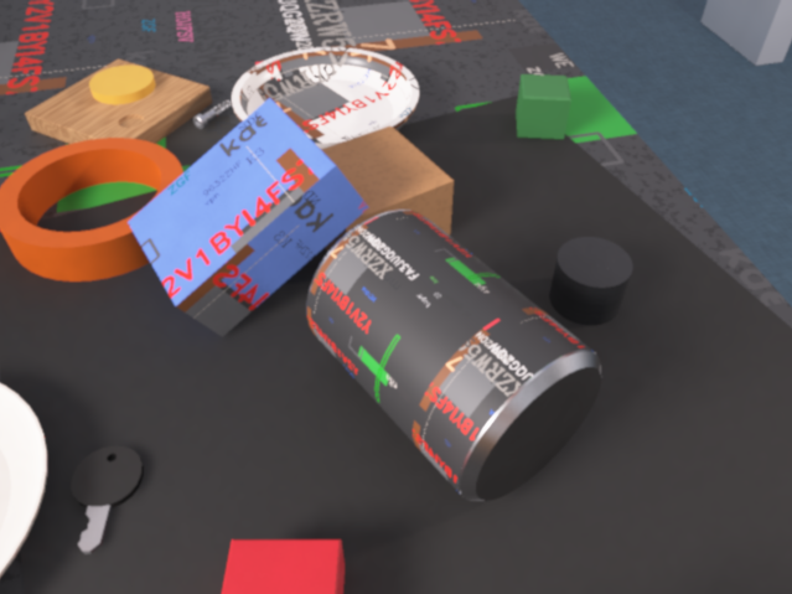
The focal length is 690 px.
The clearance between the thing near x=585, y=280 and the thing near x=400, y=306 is 0.045 m.
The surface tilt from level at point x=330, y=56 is 63°.
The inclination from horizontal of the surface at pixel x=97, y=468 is 0°.
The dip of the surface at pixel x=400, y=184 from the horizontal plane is 0°.
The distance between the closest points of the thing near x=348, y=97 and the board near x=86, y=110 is 0.026 m.
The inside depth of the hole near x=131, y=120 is 0.003 m.
